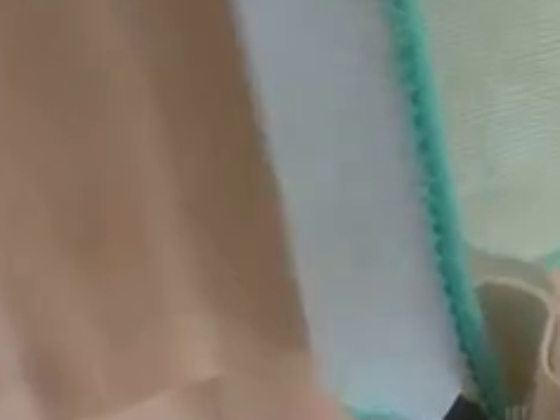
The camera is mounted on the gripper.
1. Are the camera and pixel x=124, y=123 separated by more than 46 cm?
no
